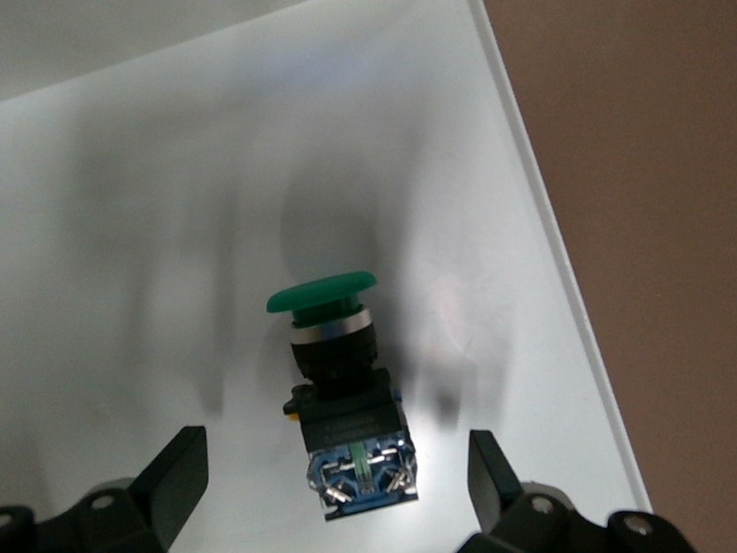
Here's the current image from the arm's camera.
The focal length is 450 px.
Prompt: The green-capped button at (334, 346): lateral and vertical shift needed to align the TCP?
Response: Left: 0.1 inches, then up: 1.5 inches

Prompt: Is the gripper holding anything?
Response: No, it's empty.

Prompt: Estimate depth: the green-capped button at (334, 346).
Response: Around 6.0 inches

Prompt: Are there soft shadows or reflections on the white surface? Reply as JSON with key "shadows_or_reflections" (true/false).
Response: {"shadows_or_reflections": true}

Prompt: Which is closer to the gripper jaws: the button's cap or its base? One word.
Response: Base

